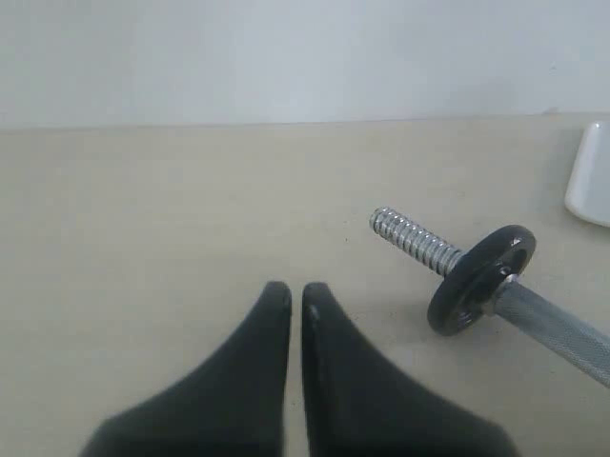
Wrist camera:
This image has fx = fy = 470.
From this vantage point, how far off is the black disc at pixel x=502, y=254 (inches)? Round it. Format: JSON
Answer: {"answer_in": 12}
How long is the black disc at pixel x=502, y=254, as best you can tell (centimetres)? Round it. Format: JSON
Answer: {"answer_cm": 9}
